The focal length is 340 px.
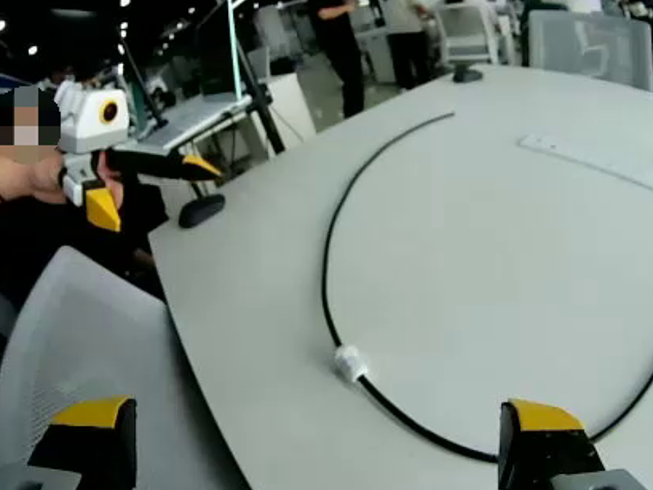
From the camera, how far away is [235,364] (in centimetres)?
30.7

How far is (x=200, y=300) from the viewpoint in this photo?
40.3cm

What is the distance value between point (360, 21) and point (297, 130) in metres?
3.703

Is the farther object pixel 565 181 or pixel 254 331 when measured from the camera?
pixel 565 181

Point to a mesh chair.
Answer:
(85,374)

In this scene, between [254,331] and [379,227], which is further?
[379,227]

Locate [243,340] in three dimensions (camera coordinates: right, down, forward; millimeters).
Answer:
(-84, 99, 330)

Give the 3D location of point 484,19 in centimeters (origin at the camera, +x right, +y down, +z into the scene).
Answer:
(134.1, -184.2, 210.6)

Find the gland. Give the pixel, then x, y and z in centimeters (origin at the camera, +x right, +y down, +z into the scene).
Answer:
(350, 363), at (2.0, 9.3, 25.5)

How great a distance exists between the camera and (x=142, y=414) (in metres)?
0.249

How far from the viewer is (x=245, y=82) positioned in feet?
2.474

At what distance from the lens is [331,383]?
0.870 ft

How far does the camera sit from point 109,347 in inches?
11.53

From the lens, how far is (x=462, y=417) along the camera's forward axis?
0.681ft

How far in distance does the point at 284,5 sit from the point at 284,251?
18.285 feet

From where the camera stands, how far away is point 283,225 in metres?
0.488

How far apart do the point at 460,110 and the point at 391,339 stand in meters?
0.595

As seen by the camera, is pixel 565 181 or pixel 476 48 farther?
pixel 476 48

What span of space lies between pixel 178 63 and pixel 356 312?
4.945m
